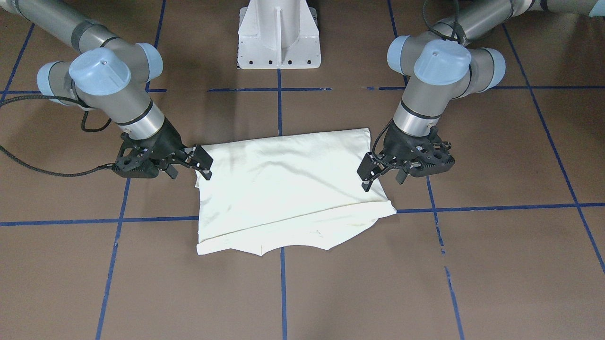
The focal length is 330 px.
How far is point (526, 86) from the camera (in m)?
1.05
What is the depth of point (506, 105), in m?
1.02
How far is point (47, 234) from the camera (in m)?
0.78
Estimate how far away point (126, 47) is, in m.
0.65
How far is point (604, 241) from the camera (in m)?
0.84
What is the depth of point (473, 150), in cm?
94.0
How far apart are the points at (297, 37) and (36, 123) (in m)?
0.80
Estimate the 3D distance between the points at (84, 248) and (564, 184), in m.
1.26
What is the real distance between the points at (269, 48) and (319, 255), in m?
0.67
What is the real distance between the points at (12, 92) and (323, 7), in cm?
99.9
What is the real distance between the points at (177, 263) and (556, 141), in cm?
110.7
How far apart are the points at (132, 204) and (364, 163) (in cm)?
59.0
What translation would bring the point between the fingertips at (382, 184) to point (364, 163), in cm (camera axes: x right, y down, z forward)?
-5.4, -4.6, -7.9
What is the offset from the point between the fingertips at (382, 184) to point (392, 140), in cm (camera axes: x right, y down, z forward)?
-0.9, -8.8, -12.0
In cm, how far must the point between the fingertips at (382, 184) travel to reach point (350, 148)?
18.3
